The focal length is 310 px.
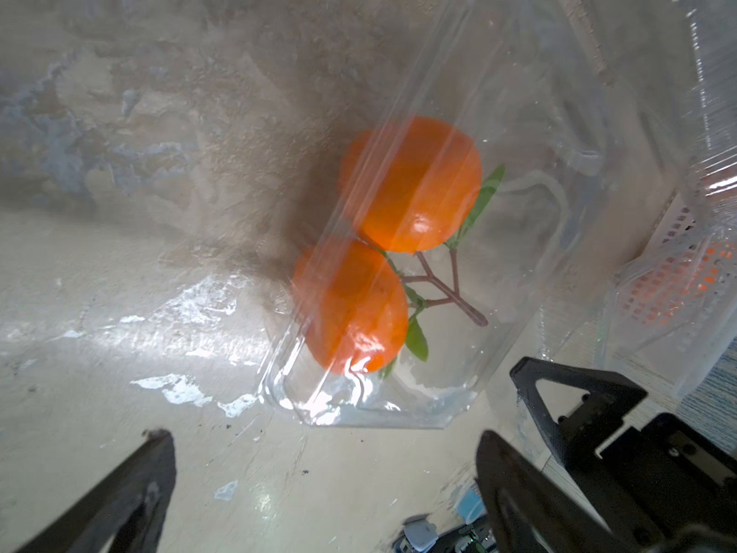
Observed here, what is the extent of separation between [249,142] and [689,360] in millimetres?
547

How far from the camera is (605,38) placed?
24.8cm

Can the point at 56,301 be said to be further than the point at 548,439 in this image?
No

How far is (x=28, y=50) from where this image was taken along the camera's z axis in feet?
0.261

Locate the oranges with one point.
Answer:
(412, 187)

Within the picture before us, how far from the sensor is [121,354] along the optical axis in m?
0.130

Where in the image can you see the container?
(378,407)

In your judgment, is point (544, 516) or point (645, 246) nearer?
point (544, 516)

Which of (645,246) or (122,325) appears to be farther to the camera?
(645,246)

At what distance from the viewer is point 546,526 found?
7.7cm

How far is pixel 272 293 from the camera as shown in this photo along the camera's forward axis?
165mm

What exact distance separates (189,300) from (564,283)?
1.297 ft

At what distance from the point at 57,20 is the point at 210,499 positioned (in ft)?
0.799

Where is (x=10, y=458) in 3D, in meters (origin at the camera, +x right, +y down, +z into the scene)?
(-0.158, 0.076, 0.118)

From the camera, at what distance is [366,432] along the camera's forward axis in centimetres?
27.5

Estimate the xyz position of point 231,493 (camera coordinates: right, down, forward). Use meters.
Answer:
(-0.096, 0.141, 0.207)

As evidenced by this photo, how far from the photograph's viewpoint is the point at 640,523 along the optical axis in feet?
0.634

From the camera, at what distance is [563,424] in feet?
0.735

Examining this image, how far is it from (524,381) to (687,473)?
3.52 inches
